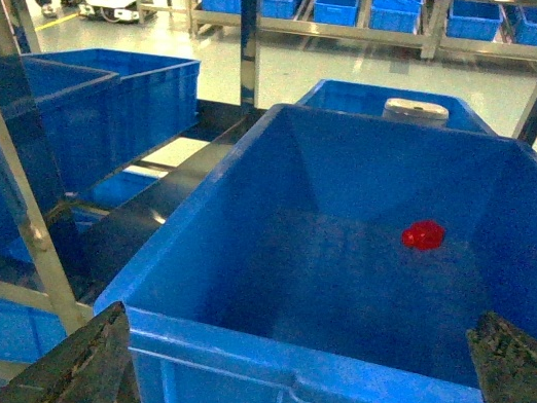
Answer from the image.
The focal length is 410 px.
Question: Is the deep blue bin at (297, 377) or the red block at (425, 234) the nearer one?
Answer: The deep blue bin

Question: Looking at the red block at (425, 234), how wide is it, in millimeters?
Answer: 63mm

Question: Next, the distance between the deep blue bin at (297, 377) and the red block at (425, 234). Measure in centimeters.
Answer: 47.7cm

